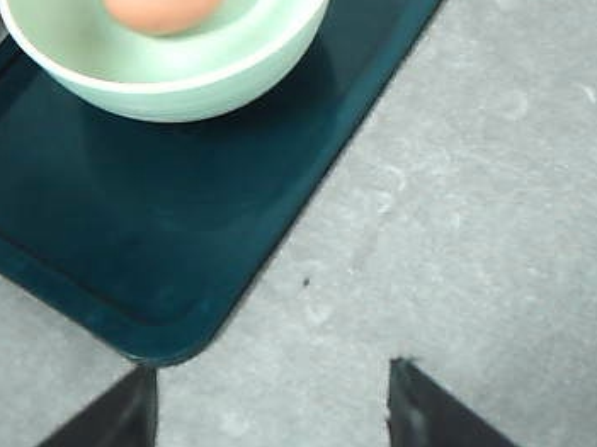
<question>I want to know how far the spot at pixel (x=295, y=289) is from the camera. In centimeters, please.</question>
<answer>about 29.9 centimeters</answer>
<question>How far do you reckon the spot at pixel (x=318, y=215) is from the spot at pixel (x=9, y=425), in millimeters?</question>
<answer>about 142 millimeters</answer>
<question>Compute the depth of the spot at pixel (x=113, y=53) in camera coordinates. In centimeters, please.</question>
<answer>about 33.2 centimeters</answer>
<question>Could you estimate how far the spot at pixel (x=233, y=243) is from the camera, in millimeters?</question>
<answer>about 304 millimeters</answer>
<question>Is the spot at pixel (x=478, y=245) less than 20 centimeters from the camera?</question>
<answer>no</answer>
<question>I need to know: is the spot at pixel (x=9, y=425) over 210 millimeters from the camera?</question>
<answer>yes</answer>
